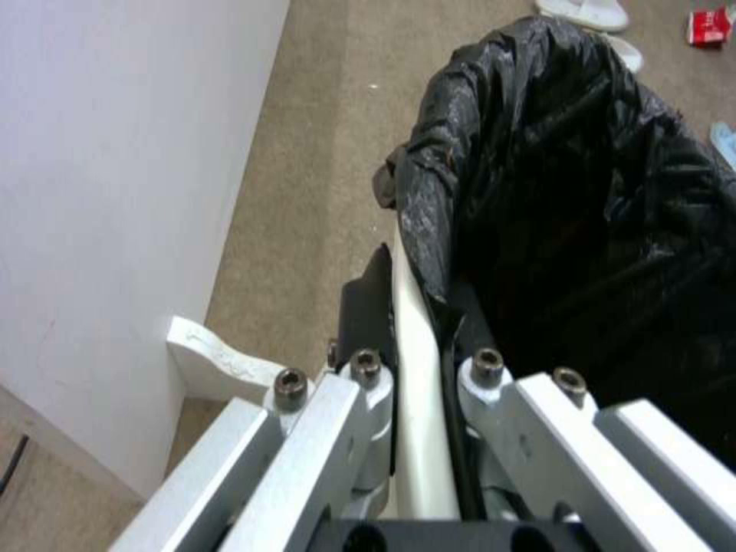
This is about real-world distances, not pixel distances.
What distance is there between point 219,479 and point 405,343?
0.054 metres

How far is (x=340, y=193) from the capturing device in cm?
62.4

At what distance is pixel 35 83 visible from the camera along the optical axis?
0.638ft

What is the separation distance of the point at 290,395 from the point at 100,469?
28.5cm

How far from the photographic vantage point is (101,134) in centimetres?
24.8

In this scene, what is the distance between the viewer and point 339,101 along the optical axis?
0.736m

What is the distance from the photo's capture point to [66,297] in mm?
226

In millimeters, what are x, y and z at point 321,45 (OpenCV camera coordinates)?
(-101, -380, 820)

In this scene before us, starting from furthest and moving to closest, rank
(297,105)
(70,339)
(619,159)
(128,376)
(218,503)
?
(297,105) > (128,376) > (70,339) > (619,159) > (218,503)

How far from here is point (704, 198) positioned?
17.4 centimetres

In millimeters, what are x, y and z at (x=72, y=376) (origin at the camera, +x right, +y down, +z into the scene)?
(-189, 48, 237)

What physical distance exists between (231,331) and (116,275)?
0.725 feet

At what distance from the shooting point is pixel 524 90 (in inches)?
5.69

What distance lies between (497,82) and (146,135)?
0.934 feet

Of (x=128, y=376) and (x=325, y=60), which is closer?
(x=128, y=376)

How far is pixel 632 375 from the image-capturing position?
199mm

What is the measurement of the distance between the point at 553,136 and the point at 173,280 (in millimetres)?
347

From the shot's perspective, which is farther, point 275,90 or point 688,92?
point 688,92

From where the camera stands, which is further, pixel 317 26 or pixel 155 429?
pixel 317 26

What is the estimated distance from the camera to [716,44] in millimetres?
1023

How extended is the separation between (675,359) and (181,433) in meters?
0.450

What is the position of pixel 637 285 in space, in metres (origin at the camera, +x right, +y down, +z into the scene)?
(0.138, 0.004, 0.189)

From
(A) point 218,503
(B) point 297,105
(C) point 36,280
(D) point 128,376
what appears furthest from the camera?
(B) point 297,105
